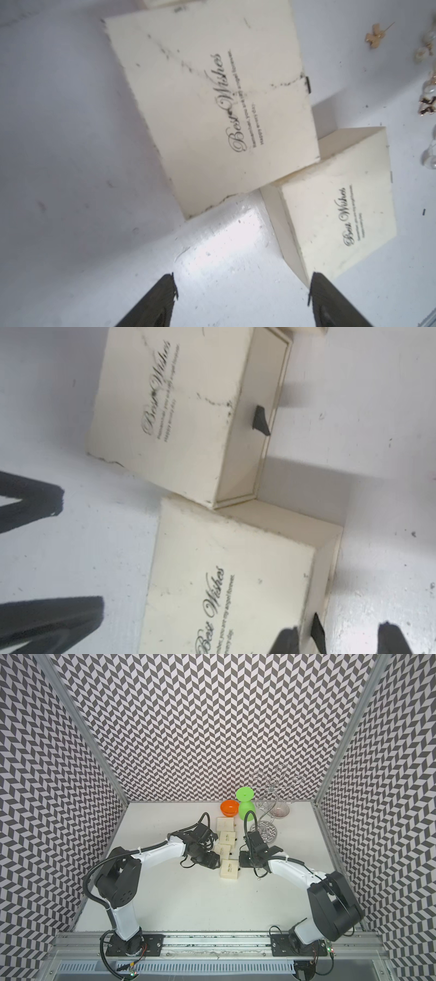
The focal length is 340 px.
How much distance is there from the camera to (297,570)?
0.129 meters

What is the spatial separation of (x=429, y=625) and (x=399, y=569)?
0.025 m

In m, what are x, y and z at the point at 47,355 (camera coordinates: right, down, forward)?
(-0.107, -0.084, 0.247)

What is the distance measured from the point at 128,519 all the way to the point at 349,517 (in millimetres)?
132

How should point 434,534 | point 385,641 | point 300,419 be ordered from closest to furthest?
point 385,641
point 434,534
point 300,419

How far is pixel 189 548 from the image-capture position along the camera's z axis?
15.8 cm

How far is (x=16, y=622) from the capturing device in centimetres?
14.6

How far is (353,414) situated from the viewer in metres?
0.145

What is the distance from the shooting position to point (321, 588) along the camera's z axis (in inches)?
5.76

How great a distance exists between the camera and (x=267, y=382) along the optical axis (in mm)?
154

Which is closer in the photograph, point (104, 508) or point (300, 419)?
point (300, 419)

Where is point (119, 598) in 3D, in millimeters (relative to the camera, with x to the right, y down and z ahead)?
(-54, 58, 230)

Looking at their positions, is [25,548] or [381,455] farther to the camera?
[25,548]

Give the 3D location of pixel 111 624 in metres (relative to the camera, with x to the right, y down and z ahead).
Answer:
(-0.059, 0.073, 0.235)

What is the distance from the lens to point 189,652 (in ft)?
0.526

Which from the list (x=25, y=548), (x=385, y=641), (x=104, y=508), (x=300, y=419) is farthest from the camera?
(x=25, y=548)

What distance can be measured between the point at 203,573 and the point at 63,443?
0.142 metres

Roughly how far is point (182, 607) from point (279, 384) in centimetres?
10.6

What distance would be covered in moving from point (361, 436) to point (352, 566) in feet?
0.188

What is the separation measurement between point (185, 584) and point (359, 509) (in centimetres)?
8.3

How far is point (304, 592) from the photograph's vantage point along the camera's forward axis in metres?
0.129

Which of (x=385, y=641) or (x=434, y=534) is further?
(x=434, y=534)

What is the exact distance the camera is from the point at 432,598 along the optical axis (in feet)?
0.442
